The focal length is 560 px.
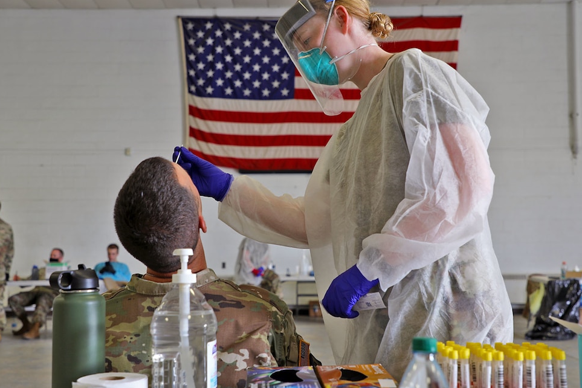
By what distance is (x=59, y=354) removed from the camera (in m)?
0.87

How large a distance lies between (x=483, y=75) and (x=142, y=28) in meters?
4.99

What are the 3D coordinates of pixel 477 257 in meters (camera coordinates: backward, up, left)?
(-1.25, -0.14, -0.42)

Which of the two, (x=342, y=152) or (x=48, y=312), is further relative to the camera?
(x=48, y=312)

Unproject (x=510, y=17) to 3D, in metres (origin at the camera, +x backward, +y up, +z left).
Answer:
(-8.06, 2.58, -3.21)

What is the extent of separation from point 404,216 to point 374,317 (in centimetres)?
28

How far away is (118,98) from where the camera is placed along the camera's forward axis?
8.13 m

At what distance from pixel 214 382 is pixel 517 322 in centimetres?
711

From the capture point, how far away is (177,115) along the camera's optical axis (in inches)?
319

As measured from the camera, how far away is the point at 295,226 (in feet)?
5.62

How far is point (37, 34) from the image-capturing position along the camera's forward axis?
8.21 metres

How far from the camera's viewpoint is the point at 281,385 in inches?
32.5

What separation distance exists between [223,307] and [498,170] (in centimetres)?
747

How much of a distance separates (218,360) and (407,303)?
0.43 m

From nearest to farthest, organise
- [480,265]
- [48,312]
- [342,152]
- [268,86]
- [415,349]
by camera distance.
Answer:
[415,349]
[480,265]
[342,152]
[48,312]
[268,86]

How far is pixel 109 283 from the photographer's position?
249 inches

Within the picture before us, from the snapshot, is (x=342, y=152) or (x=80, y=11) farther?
(x=80, y=11)

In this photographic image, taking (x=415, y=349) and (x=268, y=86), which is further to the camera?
(x=268, y=86)

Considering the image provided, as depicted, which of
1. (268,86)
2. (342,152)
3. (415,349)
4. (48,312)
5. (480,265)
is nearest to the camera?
(415,349)

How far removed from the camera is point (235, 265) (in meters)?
7.63

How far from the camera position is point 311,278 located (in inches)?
287

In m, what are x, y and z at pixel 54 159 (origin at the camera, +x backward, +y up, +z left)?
(-8.10, 0.49, 3.40)

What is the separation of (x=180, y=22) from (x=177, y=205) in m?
7.40
